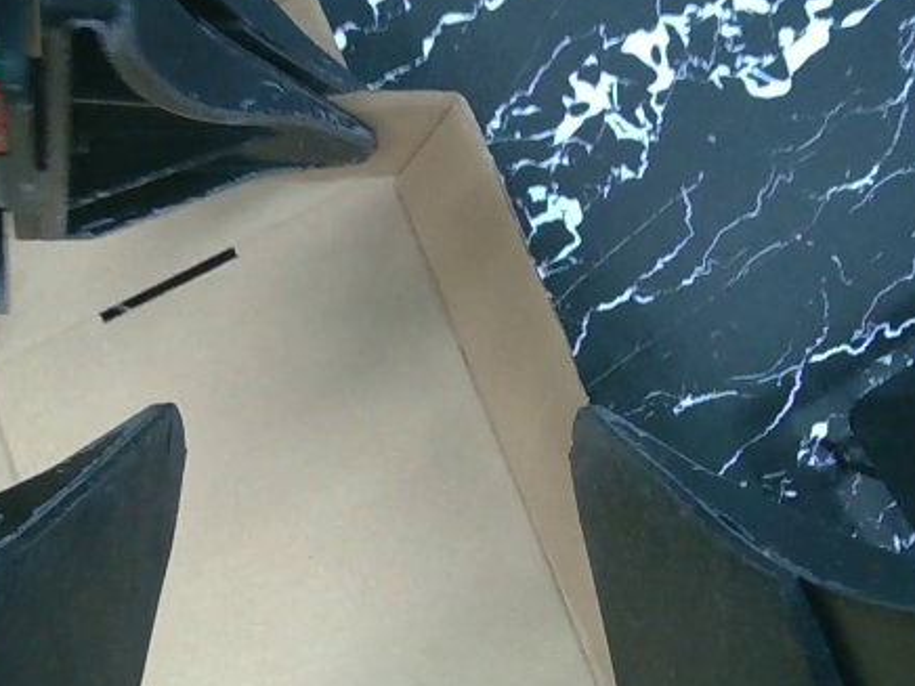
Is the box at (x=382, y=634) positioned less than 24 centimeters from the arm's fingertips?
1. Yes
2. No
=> 1. Yes
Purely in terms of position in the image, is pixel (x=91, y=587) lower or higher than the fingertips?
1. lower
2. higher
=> 1. lower
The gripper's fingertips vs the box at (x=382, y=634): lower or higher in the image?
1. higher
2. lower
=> 1. higher
